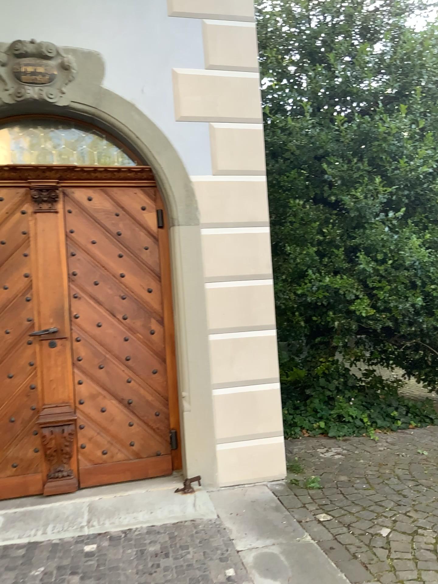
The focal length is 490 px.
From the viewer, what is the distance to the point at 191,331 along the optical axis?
10.9ft

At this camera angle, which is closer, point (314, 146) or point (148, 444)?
point (148, 444)

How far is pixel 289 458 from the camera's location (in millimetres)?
3951

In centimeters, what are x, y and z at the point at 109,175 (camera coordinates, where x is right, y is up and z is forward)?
(-75, 76, 338)

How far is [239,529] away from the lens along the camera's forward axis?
2.74m

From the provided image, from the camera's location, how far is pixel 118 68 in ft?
10.9

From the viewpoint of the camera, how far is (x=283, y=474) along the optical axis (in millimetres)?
3482

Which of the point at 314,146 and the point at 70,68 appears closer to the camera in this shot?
the point at 70,68

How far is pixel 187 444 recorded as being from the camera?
129 inches

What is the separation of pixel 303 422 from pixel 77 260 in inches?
104

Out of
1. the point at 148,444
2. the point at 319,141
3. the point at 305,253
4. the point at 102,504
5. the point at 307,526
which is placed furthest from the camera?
the point at 305,253

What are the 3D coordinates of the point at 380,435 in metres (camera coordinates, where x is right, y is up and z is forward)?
(1.47, -1.35, 4.41)

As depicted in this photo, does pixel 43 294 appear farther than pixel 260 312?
No

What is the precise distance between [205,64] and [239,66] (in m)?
0.25

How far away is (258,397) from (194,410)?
460mm

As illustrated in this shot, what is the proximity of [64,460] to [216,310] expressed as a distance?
1428mm

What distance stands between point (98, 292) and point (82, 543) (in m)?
1.54

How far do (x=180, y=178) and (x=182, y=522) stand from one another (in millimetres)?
2184

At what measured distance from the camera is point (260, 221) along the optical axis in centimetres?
350

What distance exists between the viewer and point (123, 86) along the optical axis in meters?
3.33

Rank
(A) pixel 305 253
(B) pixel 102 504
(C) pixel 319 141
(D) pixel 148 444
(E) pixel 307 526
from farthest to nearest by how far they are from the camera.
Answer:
(A) pixel 305 253 > (C) pixel 319 141 > (D) pixel 148 444 > (B) pixel 102 504 > (E) pixel 307 526

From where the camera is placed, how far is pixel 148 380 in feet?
11.2

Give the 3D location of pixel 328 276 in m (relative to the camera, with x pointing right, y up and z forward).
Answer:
(0.97, 0.08, 4.28)
